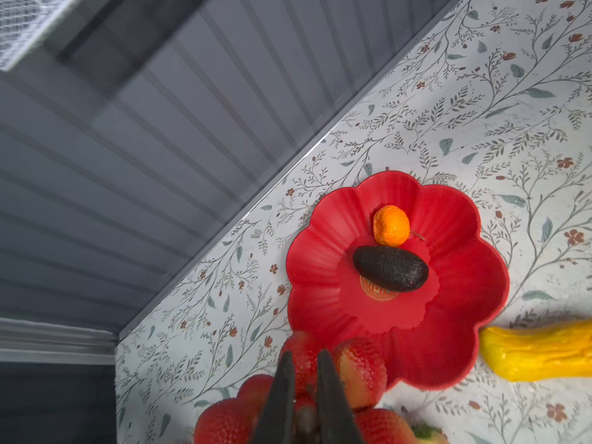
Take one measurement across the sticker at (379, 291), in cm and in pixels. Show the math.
Actual size ≈ 4.4 cm
Edge pixels: (361, 284), (393, 298)
Size in pixels = √((393 − 361)² + (298 − 284)²) = 35 px
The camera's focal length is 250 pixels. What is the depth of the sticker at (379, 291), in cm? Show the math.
Depth = focal length × actual size / size in pixels = 250 × 4.4 / 35 = 31.4 cm
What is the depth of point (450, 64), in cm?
44.1
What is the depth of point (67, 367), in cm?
50.6
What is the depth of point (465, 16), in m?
0.471
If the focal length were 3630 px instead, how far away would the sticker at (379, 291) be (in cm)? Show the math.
Depth = focal length × actual size / size in pixels = 3630 × 4.4 / 35 = 456.3 cm
